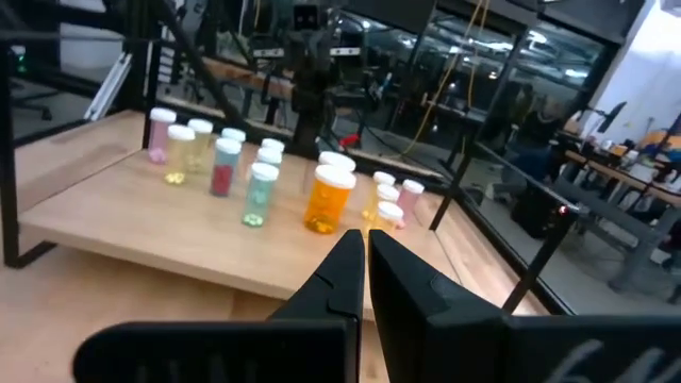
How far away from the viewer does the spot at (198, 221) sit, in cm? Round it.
It's 34 cm away.

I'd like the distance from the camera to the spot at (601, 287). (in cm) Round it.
Its depth is about 270 cm.

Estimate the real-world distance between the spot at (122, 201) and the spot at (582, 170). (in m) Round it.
Around 3.85 m, point to point.

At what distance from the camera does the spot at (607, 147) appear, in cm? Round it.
314 cm or so.

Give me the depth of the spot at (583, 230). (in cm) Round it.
Depth: 322 cm.

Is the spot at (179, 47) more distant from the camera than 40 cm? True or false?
True.

